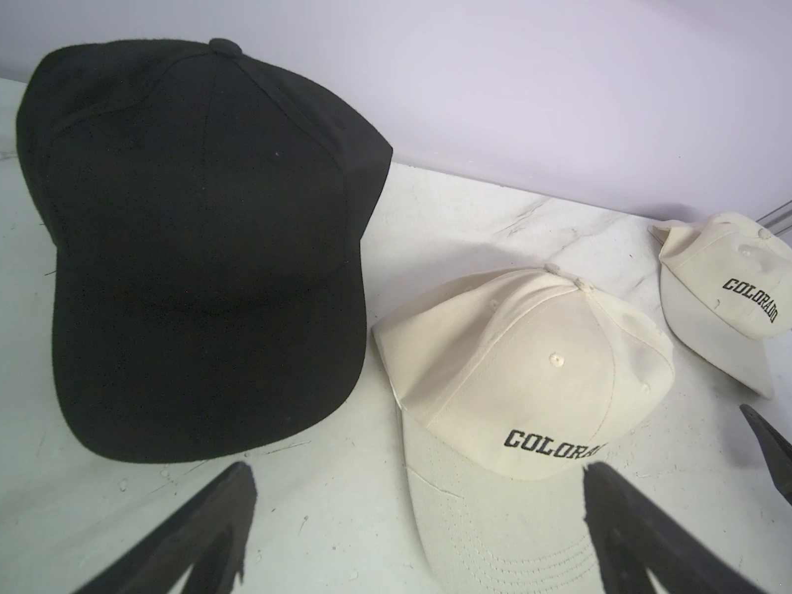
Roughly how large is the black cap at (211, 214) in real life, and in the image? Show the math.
Real size ≈ 21.5 cm
Edges: (193, 42), (237, 451)
Size in the image = √((237 − 193)² + (451 − 42)²) = 411 px
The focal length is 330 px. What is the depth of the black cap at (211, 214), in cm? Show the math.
Distance = focal length × real size / size in the image = 330 × 21.5 / 411 = 17.3 cm
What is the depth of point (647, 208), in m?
0.545
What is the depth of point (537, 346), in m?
0.206
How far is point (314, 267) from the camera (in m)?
0.224
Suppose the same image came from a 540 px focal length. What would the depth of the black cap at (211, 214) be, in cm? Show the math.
Distance = focal length × real size / size in the image = 540 × 21.5 / 411 = 28.2 cm
